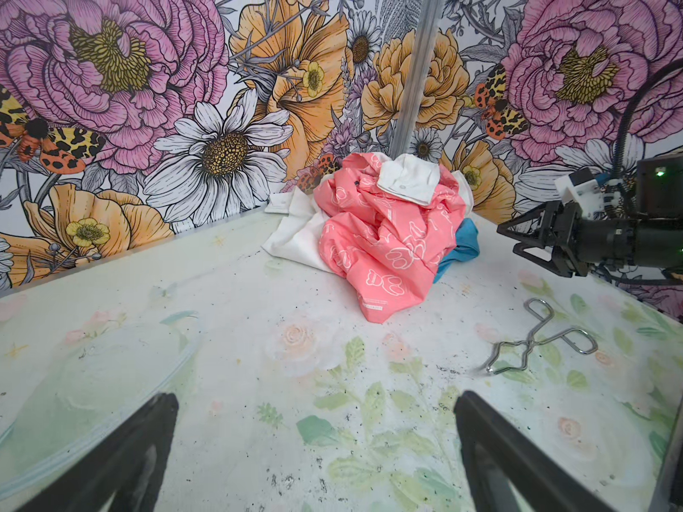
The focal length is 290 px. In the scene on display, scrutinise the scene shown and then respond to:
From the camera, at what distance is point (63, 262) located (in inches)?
19.23

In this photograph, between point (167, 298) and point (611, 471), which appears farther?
point (167, 298)

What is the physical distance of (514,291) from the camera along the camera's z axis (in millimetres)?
567

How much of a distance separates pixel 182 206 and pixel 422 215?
483 millimetres

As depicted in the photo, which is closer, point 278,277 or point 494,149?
point 278,277

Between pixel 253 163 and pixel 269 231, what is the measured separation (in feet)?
0.517

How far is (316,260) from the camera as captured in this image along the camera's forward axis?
1.728 feet

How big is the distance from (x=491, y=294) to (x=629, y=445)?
0.234 m

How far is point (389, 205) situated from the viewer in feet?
1.627

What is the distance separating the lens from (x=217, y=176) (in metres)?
0.597

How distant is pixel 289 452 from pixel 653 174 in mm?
506

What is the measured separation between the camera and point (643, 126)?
1.855 feet

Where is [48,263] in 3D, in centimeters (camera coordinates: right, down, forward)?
(-52.8, 1.4, 47.3)

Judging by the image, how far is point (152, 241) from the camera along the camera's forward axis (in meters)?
0.578

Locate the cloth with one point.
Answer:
(461, 245)

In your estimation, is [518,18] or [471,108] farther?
[471,108]

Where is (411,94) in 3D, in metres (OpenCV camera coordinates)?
(0.201, -0.441, 0.849)

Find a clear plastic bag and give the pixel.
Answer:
(94, 399)

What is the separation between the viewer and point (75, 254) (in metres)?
0.495
